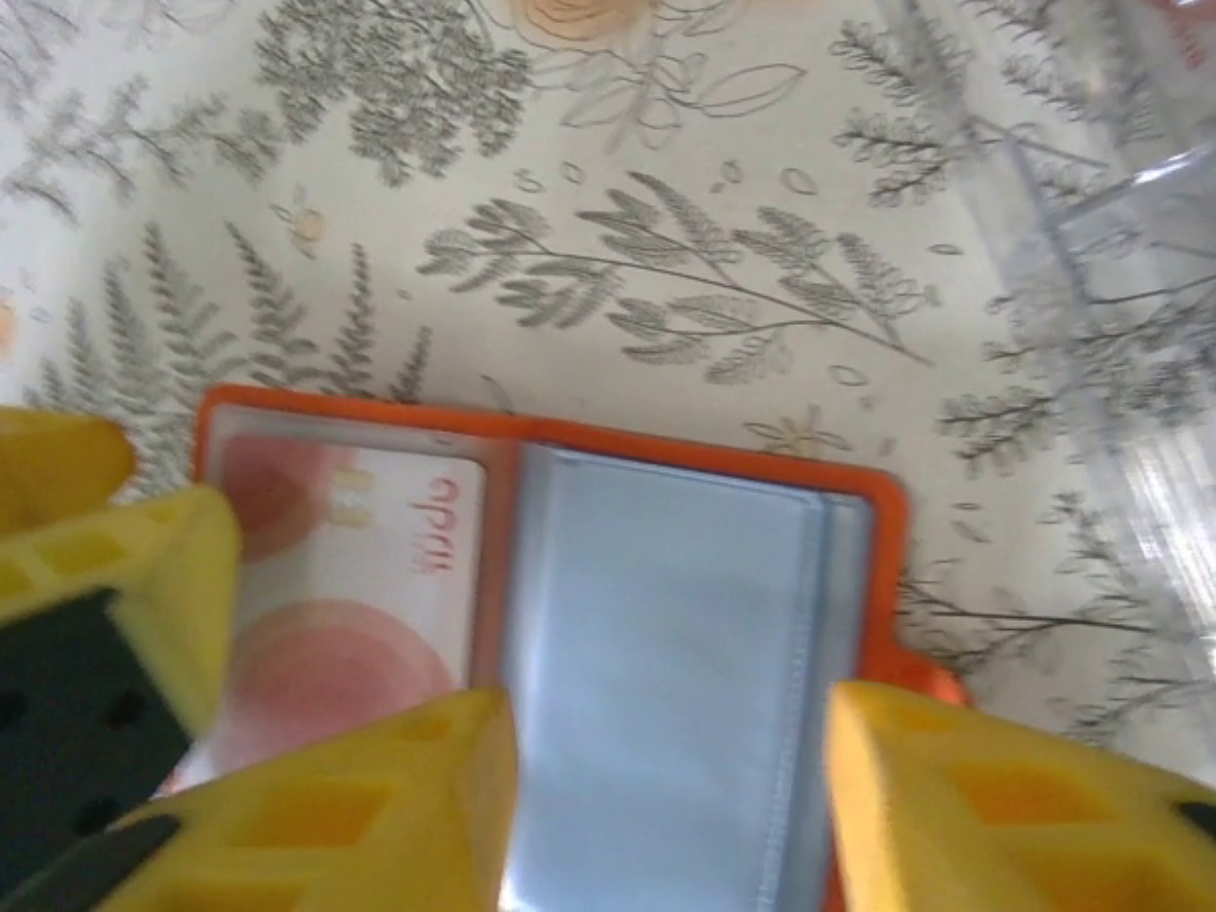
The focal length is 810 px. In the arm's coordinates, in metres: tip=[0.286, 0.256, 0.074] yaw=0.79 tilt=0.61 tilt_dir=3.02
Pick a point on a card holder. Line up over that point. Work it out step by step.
Card holder: pixel (678, 586)
Going straight down, the gripper lands at: (788, 624)
Error right in the picture ≈ -0.020 m
Error up in the picture ≈ 0.006 m
Picture right, in the arm's axes = (cos(yaw), sin(yaw)) = (cos(0.79), sin(0.79)) = (0.704, 0.710)
Picture up, in the arm's axes = (-sin(yaw), cos(yaw)) = (-0.710, 0.704)
Move = error right · picture right + error up · picture up = -0.020 · (0.704, 0.710) + 0.006 · (-0.710, 0.704) = (-0.018, -0.010) m
Target = tip + move = (0.286, 0.256) + (-0.018, -0.010) = (0.268, 0.246) m
Length of the move = √((-0.018)² + (-0.010)²) = 0.021 m
Lined up before moving (within 0.02 m)? 0.021 ≥ 0.02, so no
